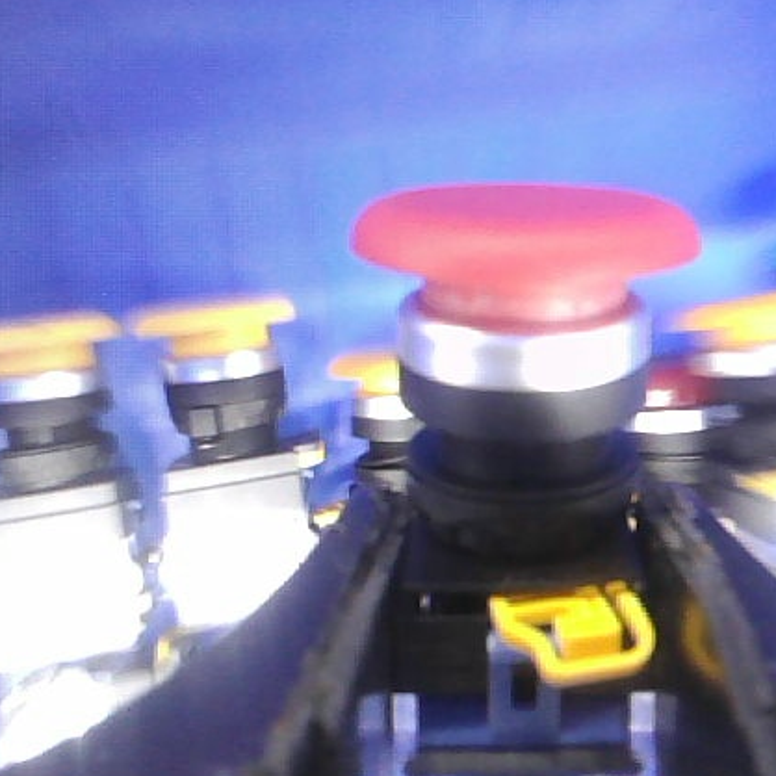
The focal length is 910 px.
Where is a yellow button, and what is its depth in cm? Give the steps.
Position in the image: (205, 327)
Opposite edges: (212, 300), (216, 356)
Apparent size = √((216 - 212)² + (356 - 300)²) = 56 px
True size ≈ 1.3 cm
Depth = focal length · true size / apparent size = 910 · 1.3 / 56 = 21.1 cm
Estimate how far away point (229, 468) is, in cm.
21.5
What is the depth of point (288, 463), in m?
0.22
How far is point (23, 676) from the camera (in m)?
0.21
